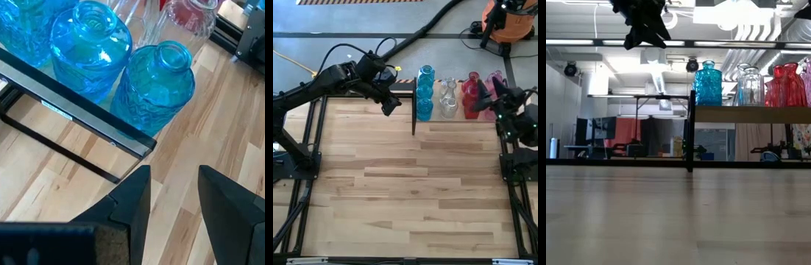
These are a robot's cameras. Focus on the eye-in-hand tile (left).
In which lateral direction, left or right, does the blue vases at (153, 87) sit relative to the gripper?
left

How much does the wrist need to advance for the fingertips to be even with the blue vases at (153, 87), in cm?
9.3

